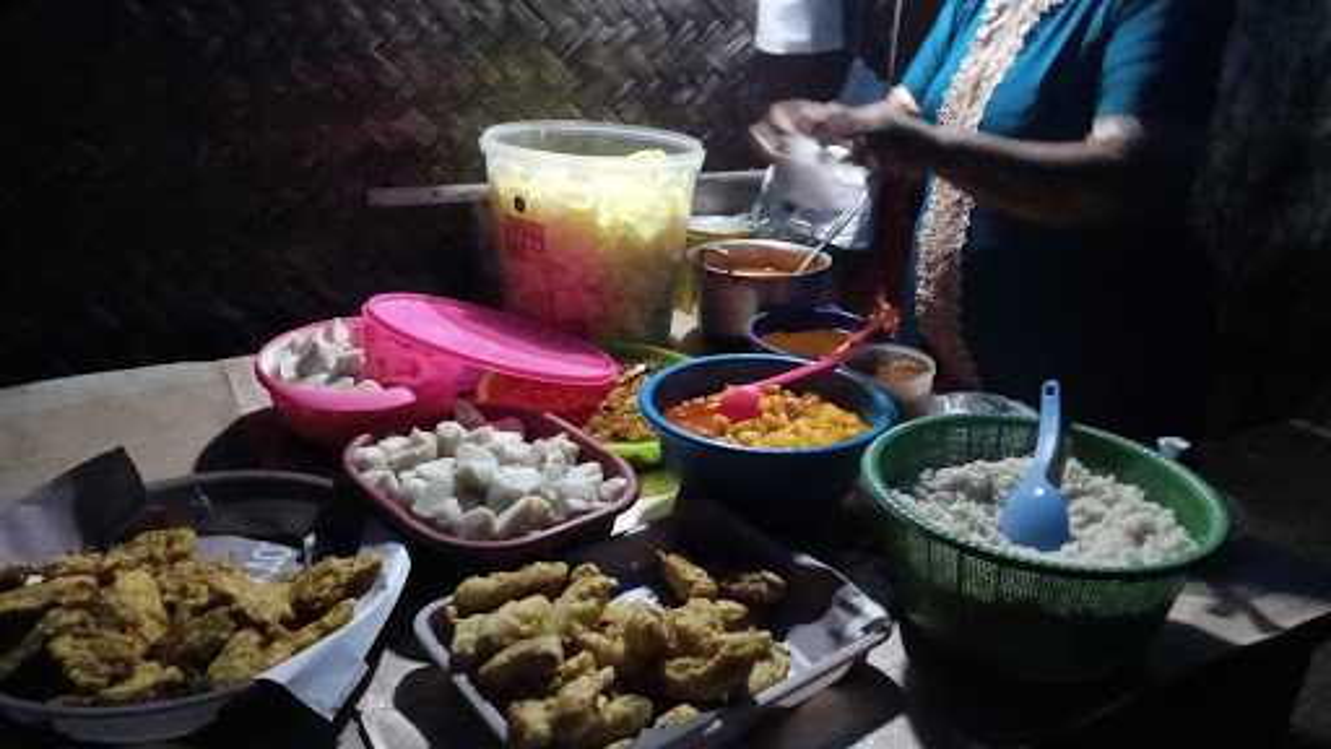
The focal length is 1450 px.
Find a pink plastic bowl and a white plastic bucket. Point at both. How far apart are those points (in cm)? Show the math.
Pink plastic bowl: pixel (523, 542), depth ~ 140.9 cm
White plastic bucket: pixel (591, 222), depth ~ 190.2 cm
Difference in the image plane ~ 36.5 cm
Depth difference = 190.2 - 140.9 = 49.3 cm
Straight-line distance = sqrt(difference in the image plane**2 + depth difference**2) = sqrt(36.5**2 + 49.3**2) = 61.3 cm
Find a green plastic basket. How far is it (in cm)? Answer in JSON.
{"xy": [1022, 586], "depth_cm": 128.1}
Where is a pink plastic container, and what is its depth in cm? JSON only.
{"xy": [469, 349], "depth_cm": 170.1}
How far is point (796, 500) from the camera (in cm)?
153.6
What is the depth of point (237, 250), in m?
2.366
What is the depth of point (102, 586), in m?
1.349
